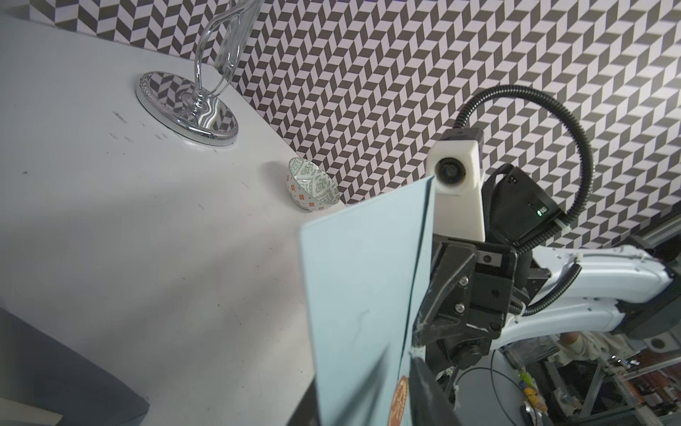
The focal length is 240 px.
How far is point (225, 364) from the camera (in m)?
0.246
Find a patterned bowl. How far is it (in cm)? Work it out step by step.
Position in the image: (325, 196)
Edges: (291, 159), (325, 208)
Apparent size = sqrt((325 - 291)^2 + (208 - 159)^2) = 60 px
Real size ≈ 11.4 cm
Depth = focal length * real size / apparent size = 240 * 11.4 / 60 = 45.6 cm
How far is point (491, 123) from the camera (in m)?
0.551
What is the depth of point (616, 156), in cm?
51.0
